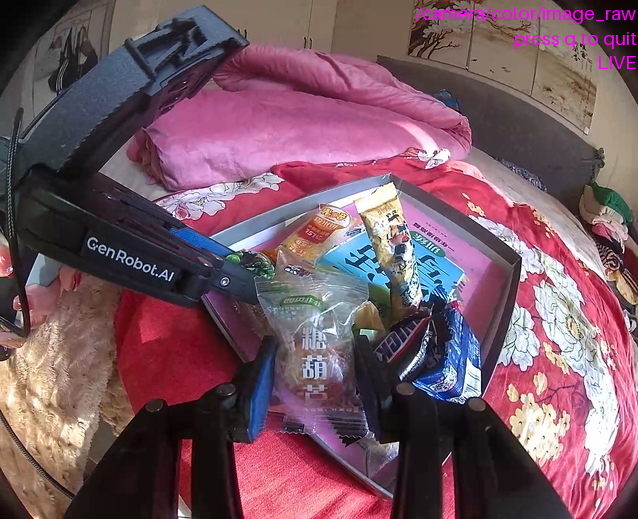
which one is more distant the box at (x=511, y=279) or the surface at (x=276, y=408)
the box at (x=511, y=279)
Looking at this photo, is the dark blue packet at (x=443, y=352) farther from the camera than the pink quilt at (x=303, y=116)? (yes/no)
no
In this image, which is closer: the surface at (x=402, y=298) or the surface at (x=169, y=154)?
the surface at (x=402, y=298)
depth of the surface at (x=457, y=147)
67.5 cm
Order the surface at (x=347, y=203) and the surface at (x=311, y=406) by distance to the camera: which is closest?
the surface at (x=311, y=406)
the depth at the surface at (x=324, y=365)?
9.5 cm
